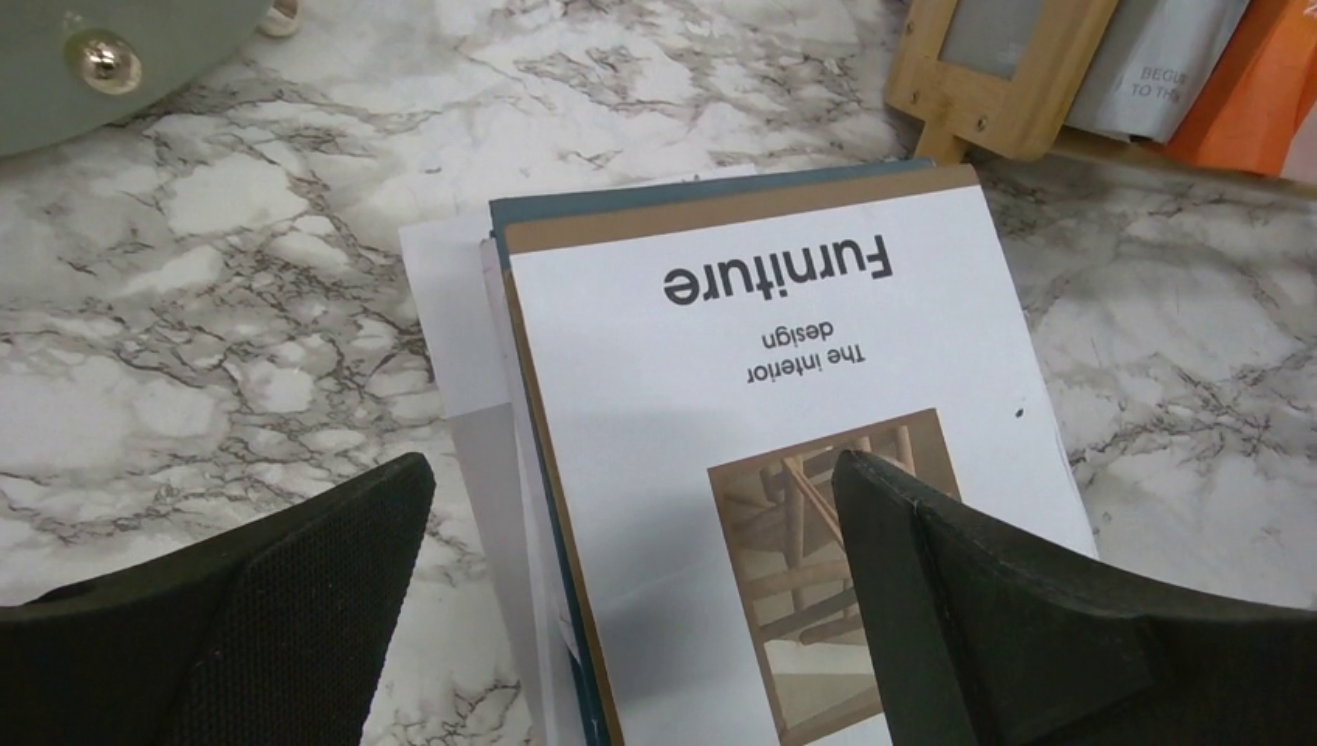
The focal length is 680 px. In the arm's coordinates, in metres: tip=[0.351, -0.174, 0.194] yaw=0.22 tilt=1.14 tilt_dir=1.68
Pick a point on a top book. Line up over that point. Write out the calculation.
Top book: at (757, 330)
Spot straight below the gripper: (610, 478)
Gap right in the picture ≈ 0.041 m
Gap up in the picture ≈ 0.042 m
Picture right, in the arm's axes = (cos(yaw), sin(yaw)) = (cos(0.22), sin(0.22)) = (0.976, 0.218)
Picture up, in the arm's axes = (-sin(yaw), cos(yaw)) = (-0.218, 0.976)
Move = gap right × picture right + gap up × picture up = 0.041 × (0.976, 0.218) + 0.042 × (-0.218, 0.976) = (0.031, 0.050) m
Goal = tip + move = (0.351, -0.174) + (0.031, 0.050) = (0.382, -0.124) m
Distance to move = √(0.031² + 0.050²) = 0.059 m
Lined up before moving (within 0.02 m)? 0.059 ≥ 0.02, so no
